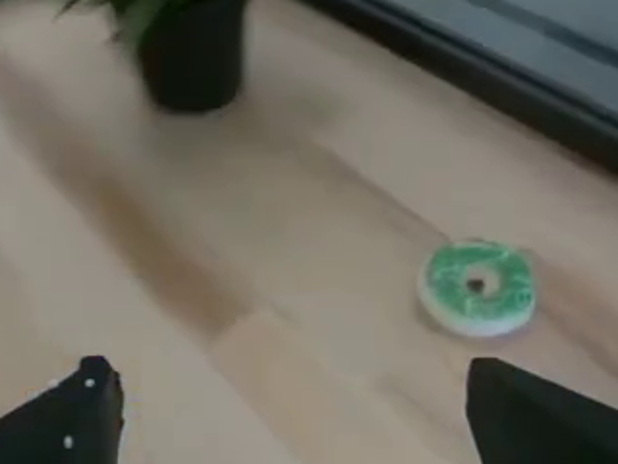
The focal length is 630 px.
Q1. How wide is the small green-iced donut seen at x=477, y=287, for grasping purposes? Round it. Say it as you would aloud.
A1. Five centimetres

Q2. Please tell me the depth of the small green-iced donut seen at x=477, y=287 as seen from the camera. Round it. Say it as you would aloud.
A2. Twenty-seven centimetres

